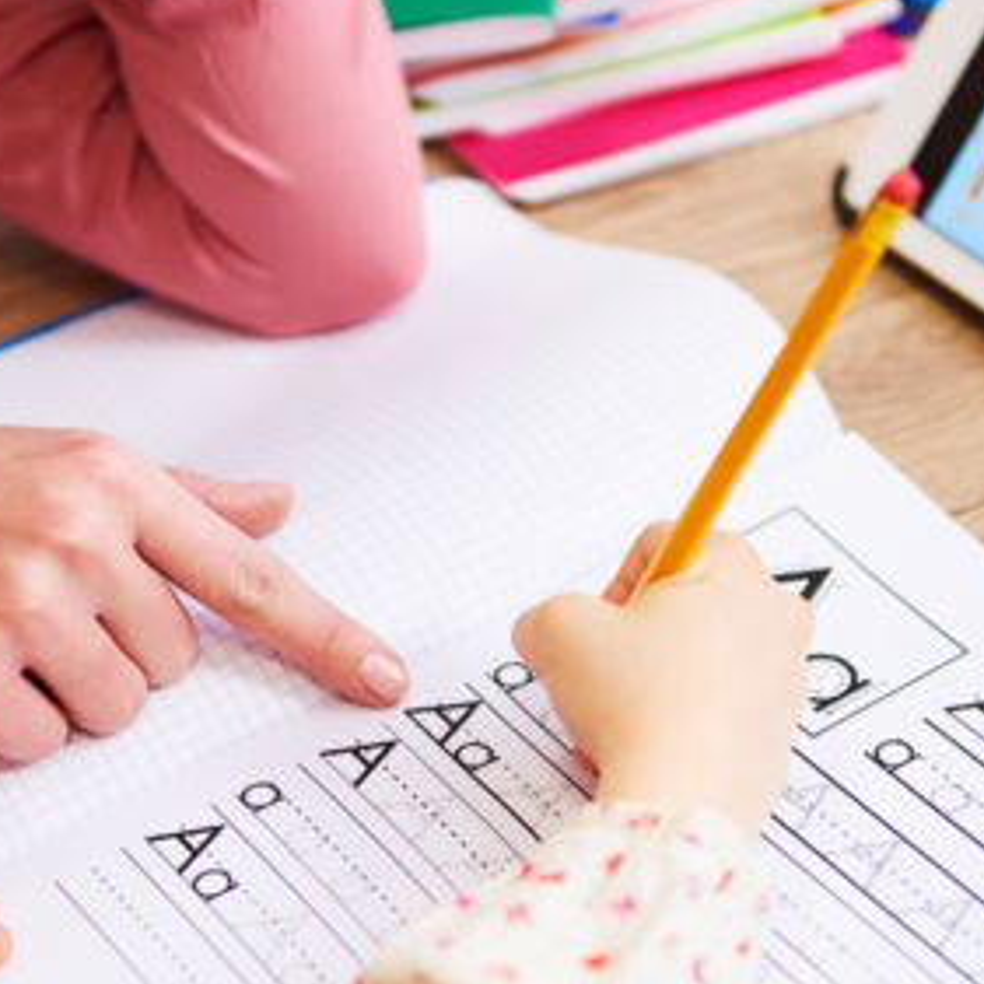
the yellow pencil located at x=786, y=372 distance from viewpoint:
46 cm
